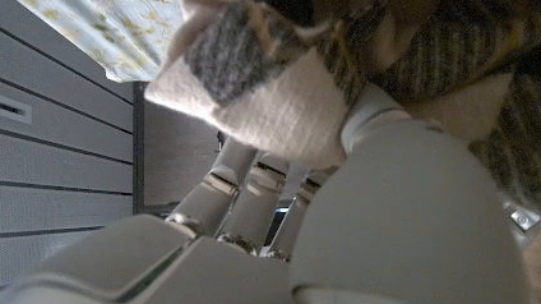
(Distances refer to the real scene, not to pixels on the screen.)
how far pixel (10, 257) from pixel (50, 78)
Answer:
75.0 centimetres.
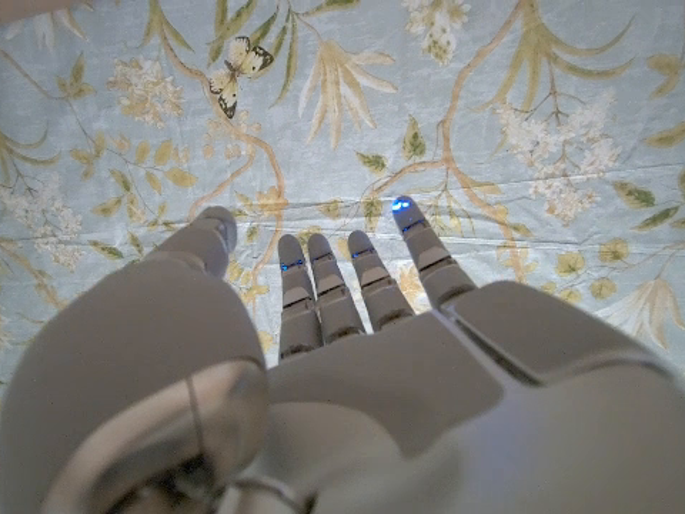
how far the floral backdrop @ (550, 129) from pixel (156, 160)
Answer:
47.3 centimetres.
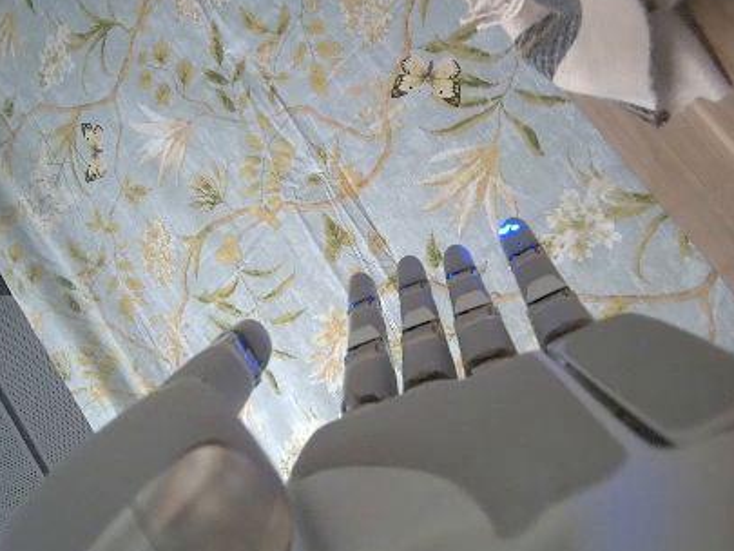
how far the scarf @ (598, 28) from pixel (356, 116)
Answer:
33.2 centimetres.
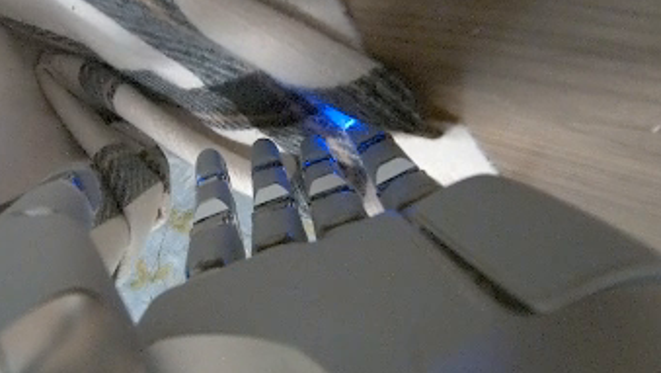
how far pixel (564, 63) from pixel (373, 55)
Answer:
4.7 centimetres.
